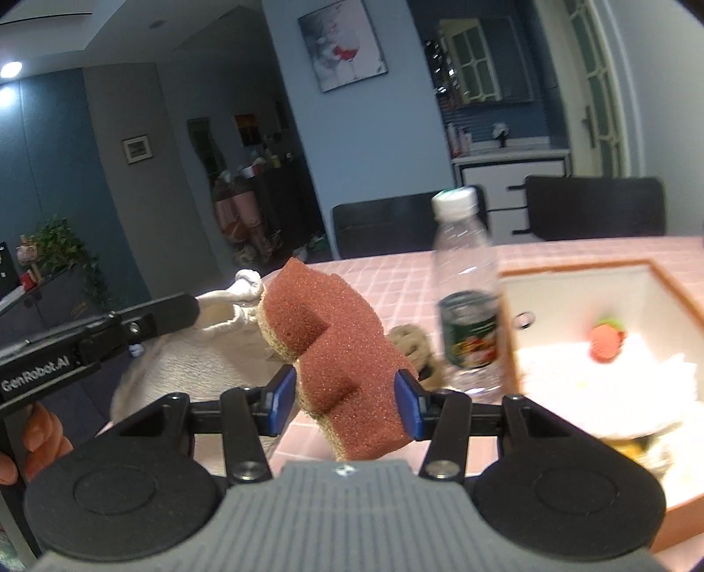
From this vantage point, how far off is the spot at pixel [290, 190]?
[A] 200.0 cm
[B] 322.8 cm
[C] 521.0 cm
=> B
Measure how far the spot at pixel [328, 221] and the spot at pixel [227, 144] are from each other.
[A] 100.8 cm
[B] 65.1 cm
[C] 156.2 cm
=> C
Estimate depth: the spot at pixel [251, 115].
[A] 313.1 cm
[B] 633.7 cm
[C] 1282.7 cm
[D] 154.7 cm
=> A
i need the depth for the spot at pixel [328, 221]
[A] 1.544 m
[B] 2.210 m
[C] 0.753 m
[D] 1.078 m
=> B
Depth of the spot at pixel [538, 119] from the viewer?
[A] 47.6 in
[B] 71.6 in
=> B
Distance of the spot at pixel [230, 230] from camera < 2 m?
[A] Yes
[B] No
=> B
